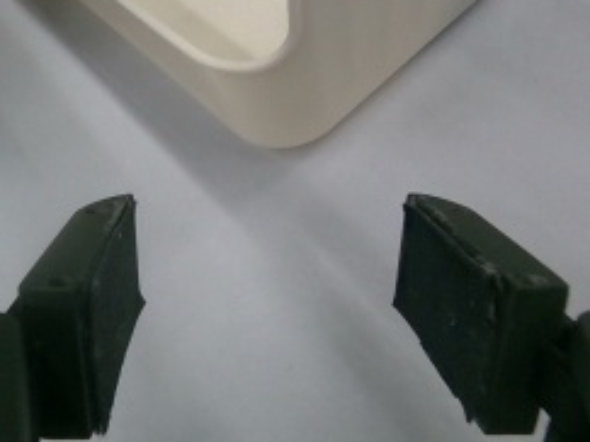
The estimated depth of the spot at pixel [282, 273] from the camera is 15.7 cm.
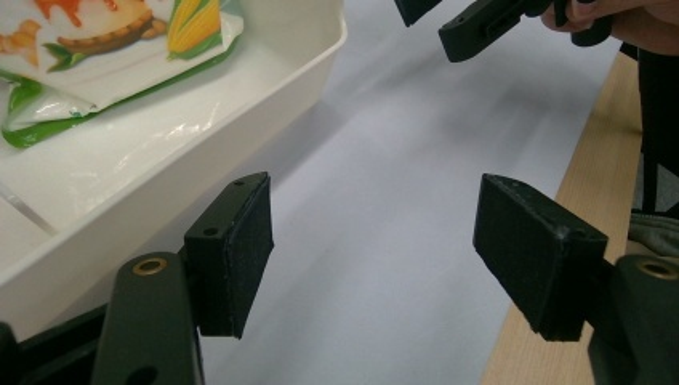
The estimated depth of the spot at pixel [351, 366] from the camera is 14.7 cm.
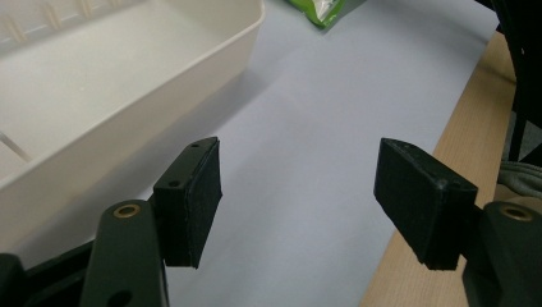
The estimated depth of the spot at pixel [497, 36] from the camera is 37.6 cm.
